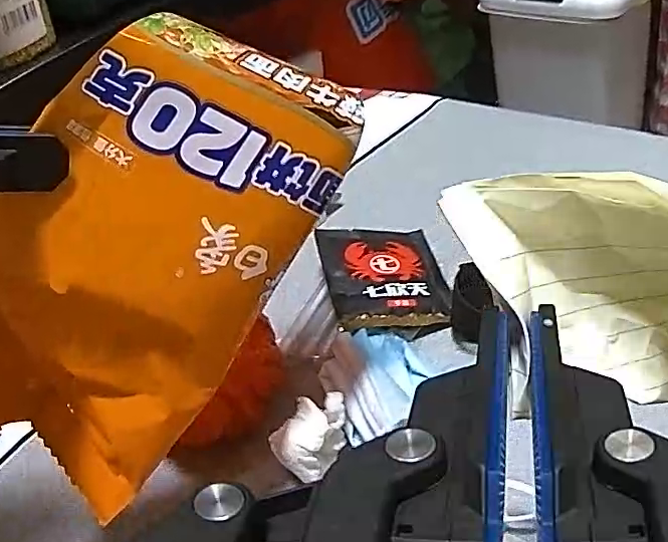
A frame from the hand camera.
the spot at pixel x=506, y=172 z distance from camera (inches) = 17.3
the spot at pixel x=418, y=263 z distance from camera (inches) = 14.7
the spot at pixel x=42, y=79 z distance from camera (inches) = 15.5
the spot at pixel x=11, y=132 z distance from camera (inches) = 7.1
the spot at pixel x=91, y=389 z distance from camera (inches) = 8.6
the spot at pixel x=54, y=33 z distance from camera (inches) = 16.7
